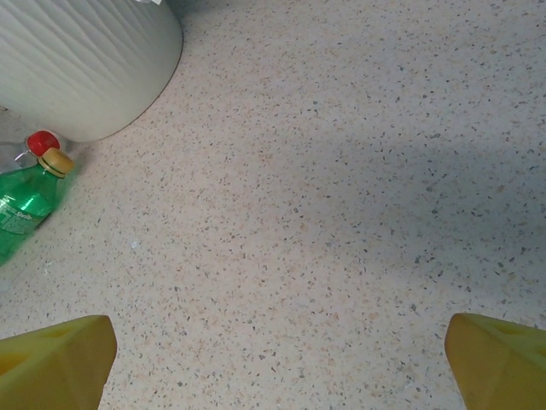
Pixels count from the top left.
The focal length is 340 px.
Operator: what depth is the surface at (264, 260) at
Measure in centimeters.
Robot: 26.6 centimeters
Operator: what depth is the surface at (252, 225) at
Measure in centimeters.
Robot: 28.2 centimeters
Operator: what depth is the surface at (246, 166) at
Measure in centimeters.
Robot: 30.8 centimeters
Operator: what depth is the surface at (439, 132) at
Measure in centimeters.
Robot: 25.1 centimeters
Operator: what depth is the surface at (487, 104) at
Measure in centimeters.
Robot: 24.5 centimeters
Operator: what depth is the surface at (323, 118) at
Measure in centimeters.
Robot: 29.6 centimeters
